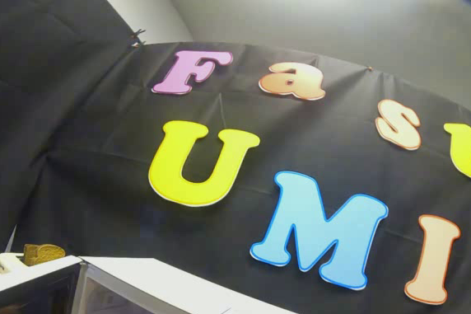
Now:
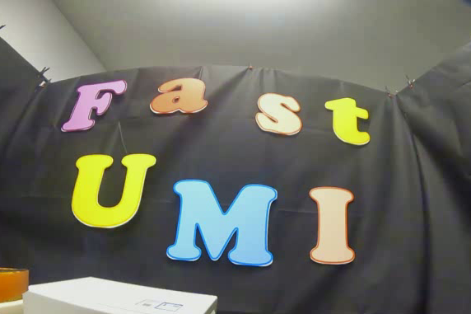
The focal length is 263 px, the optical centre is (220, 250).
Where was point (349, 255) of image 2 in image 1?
[442, 297]
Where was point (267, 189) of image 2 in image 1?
[377, 204]
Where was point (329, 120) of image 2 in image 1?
[447, 144]
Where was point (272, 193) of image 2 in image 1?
[382, 209]
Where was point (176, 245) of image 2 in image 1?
[264, 243]
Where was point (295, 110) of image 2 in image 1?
[414, 124]
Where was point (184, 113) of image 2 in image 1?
[298, 98]
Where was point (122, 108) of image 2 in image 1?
[224, 80]
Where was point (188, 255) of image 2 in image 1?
[276, 258]
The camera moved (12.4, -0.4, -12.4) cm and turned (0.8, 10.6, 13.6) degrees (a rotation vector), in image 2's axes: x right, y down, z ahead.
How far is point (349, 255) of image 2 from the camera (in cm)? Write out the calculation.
Same point in image 1: (442, 297)
Lens distortion: too large to triangulate
Depth by eye ≈ 79.5 cm
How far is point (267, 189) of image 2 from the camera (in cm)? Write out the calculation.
Same point in image 1: (377, 204)
Lens distortion: too large to triangulate
Depth by eye ≈ 84.2 cm
